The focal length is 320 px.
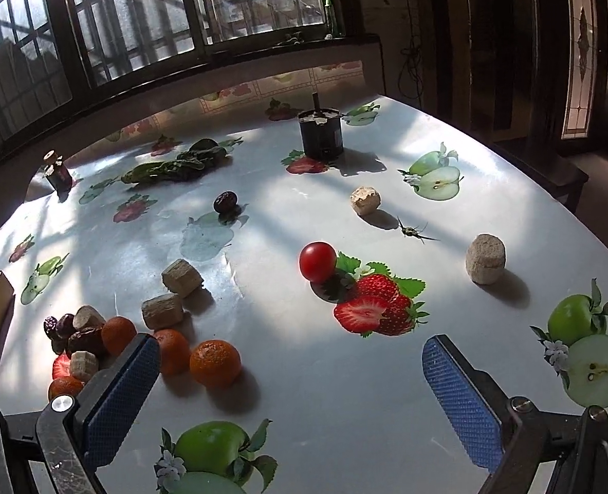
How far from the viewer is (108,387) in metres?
0.071

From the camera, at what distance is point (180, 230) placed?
0.344 meters

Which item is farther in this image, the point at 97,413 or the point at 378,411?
the point at 378,411

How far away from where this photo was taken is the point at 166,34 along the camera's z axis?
1075 millimetres

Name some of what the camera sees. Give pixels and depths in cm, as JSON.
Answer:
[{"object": "dark cylindrical pot", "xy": [321, 135], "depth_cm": 40.8}, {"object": "red cherry tomato", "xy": [317, 261], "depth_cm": 23.9}, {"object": "real strawberry slice", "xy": [61, 367], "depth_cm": 20.9}]

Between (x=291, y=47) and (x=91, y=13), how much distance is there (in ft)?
3.190

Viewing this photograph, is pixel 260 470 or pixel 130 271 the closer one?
pixel 260 470

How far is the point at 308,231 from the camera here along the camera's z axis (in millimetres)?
307

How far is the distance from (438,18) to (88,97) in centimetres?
163.3

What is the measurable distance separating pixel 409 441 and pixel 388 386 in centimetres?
3.8

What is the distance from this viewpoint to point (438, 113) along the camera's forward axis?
1315 mm

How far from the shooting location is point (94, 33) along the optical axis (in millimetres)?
957

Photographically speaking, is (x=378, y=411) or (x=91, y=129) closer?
(x=378, y=411)

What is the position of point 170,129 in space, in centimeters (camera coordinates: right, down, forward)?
(-30.0, -26.7, 63.2)

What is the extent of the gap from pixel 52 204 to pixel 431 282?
723mm

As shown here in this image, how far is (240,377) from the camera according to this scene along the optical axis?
7.71 inches

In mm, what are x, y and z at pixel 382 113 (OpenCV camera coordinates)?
(139, -234, 509)

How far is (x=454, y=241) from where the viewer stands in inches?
10.32
